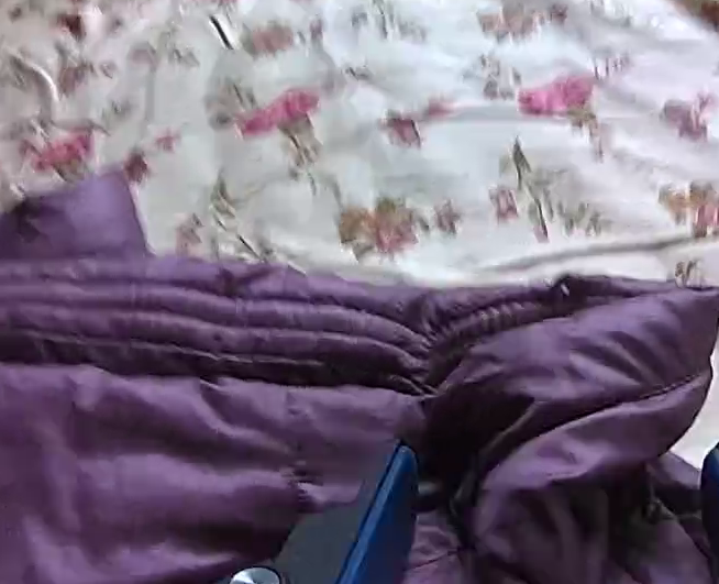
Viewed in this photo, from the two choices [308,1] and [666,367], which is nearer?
[666,367]

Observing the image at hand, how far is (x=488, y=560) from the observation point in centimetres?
9.9

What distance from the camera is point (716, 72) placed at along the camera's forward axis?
23.3 centimetres

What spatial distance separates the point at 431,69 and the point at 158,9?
0.513 ft

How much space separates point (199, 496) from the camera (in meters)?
0.110

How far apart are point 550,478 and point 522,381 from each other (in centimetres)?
1.7

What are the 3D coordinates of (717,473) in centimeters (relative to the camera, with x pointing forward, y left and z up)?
(9.2, -5.4, -2.9)

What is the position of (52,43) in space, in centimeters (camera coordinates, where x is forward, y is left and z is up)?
(31.1, 16.8, 12.4)

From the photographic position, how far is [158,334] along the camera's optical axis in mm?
132

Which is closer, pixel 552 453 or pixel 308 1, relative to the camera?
pixel 552 453

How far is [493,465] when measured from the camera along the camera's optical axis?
10.7 centimetres

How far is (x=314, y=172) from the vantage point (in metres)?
0.226

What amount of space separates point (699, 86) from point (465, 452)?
193 mm

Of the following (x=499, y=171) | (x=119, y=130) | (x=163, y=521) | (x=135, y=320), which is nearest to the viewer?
(x=163, y=521)

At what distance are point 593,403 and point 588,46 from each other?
0.193m

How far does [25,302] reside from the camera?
0.137m

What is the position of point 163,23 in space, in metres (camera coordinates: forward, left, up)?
(0.300, 0.101, 0.125)

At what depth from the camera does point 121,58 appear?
0.285 m

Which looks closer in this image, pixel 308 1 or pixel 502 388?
pixel 502 388

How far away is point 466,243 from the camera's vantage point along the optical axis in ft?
0.651

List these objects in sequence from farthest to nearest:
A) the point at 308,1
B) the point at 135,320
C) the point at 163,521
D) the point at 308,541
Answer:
the point at 308,1 > the point at 135,320 > the point at 163,521 > the point at 308,541

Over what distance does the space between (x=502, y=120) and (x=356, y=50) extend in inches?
2.86

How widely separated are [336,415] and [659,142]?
160 millimetres
